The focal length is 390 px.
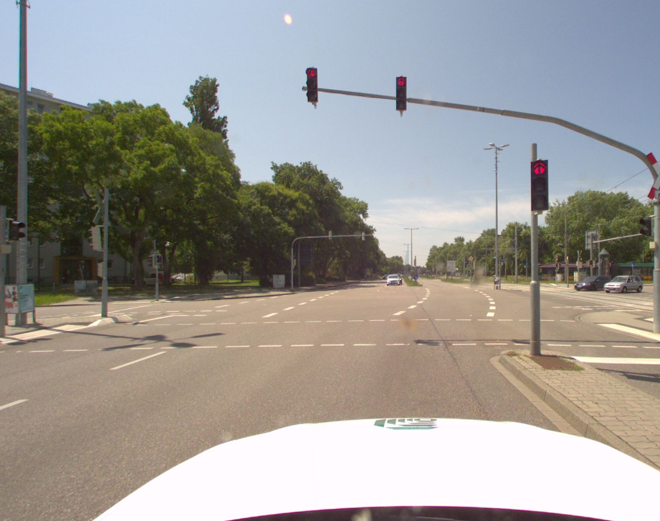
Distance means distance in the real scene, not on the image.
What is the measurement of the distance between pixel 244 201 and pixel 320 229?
840 centimetres

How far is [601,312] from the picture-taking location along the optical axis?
13649 millimetres

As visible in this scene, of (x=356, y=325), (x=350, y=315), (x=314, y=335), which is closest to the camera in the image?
(x=314, y=335)

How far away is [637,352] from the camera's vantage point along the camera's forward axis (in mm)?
6471

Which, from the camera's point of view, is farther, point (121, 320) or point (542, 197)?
point (121, 320)

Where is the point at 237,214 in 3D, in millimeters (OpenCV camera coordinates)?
(-8315, -4252, 38811)

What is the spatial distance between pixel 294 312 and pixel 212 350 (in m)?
7.62

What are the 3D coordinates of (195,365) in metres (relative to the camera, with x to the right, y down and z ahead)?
(-2.22, 1.78, 7.09)

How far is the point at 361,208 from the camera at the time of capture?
78492 mm

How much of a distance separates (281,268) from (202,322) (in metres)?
31.4

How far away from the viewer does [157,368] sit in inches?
273

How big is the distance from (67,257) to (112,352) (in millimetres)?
55401

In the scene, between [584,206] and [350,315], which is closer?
[350,315]

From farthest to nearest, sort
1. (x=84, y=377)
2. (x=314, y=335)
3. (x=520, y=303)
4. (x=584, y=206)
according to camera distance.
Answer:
(x=584, y=206) → (x=520, y=303) → (x=314, y=335) → (x=84, y=377)

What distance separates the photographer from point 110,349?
9.27 meters

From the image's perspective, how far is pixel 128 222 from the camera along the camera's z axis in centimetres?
3995

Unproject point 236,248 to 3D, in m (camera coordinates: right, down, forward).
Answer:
(-9.45, -1.18, 43.31)

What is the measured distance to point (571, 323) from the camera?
10715mm

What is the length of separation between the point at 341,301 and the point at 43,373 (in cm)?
1622

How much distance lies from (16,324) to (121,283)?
4579 cm

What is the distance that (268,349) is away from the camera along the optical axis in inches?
325

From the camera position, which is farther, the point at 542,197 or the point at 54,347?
the point at 54,347

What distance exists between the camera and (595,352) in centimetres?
662
